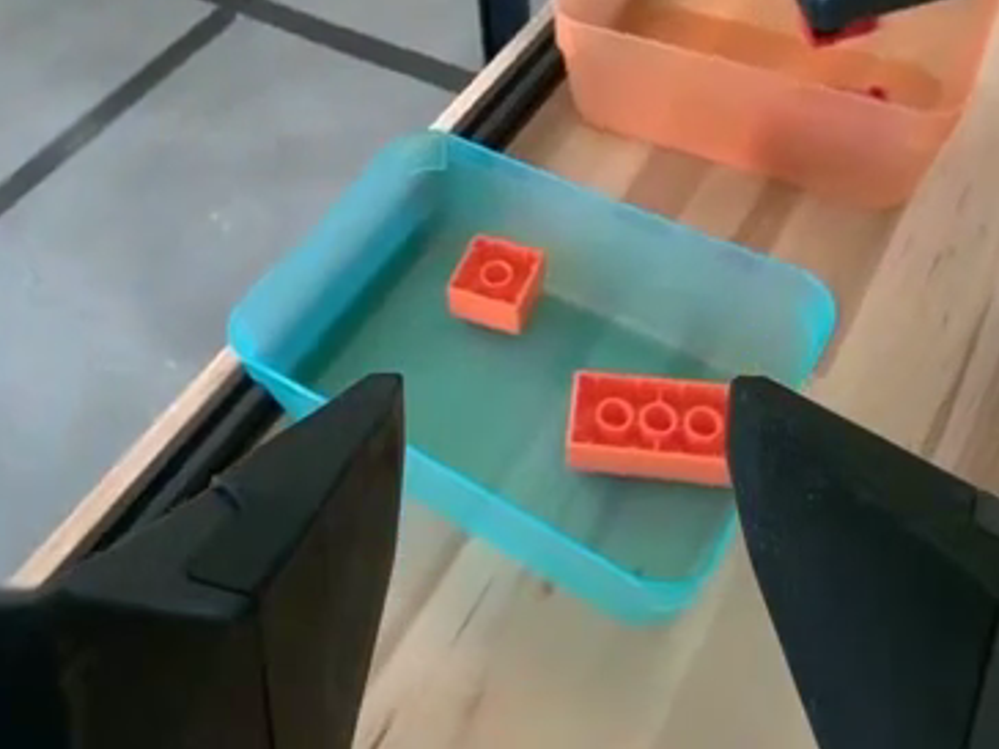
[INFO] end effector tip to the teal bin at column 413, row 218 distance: 29 cm
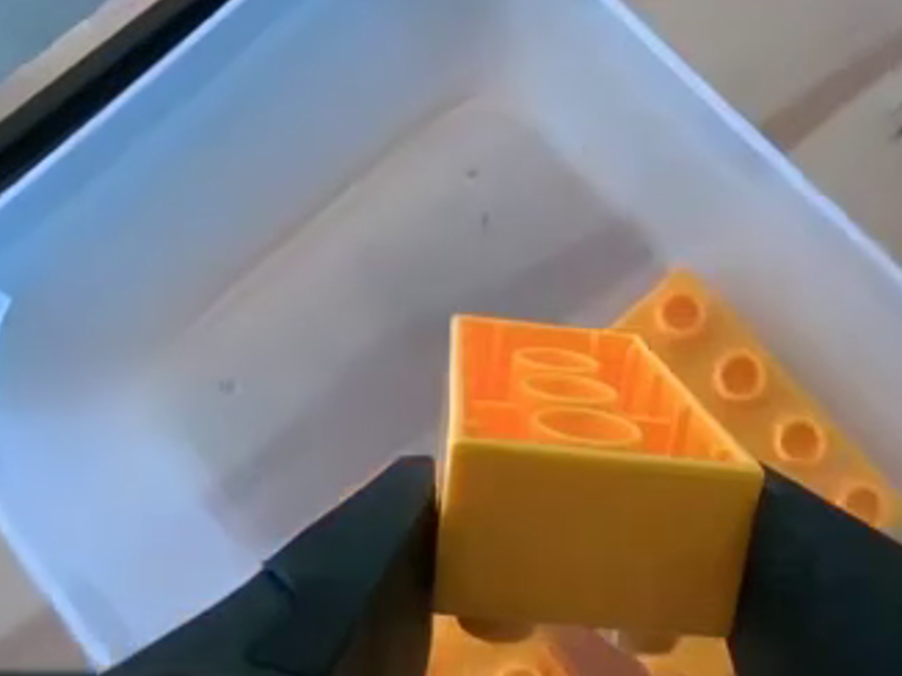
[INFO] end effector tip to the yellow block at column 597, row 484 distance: 2 cm
